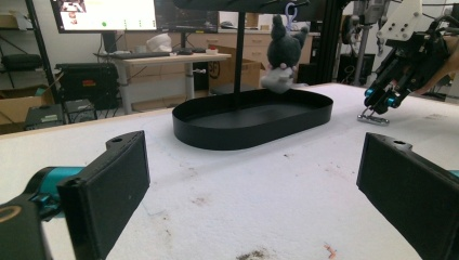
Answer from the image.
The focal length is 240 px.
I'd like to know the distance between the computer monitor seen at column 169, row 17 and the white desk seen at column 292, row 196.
Straight line: 74.1 inches.

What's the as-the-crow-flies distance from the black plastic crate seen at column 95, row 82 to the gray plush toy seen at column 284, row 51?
It comes to 88.4 inches.

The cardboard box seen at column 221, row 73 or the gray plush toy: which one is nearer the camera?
It looks like the gray plush toy is nearer.

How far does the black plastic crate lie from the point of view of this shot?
Depth: 86.1 inches.

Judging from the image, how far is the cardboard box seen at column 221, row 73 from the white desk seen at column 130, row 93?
roughly 38.6 inches

